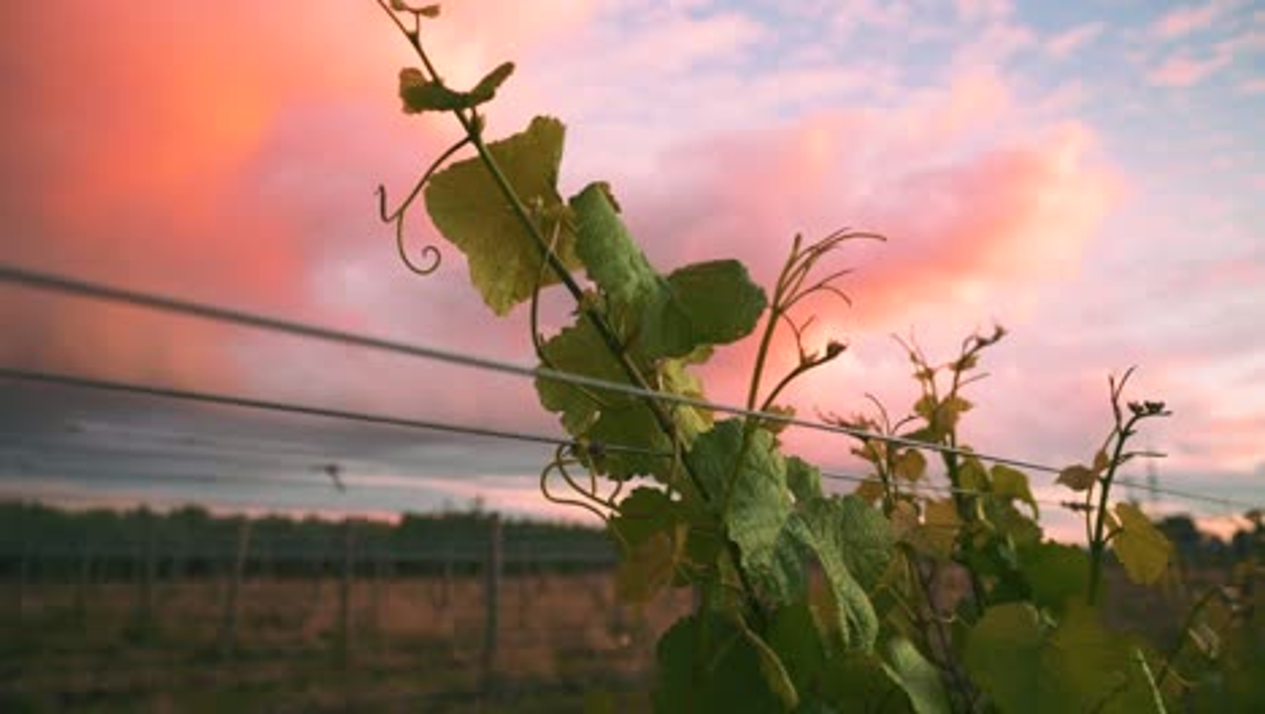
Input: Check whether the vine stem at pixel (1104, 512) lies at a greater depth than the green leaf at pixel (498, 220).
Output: Yes.
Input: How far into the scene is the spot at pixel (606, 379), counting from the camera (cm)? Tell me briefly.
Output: Its depth is about 102.6 cm.
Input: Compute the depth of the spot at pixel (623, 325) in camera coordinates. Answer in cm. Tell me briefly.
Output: 99.6 cm, roughly.
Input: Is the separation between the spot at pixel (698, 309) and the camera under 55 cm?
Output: No.
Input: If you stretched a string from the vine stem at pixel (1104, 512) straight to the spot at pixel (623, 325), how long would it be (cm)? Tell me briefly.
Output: Straight line: 43.0 cm.
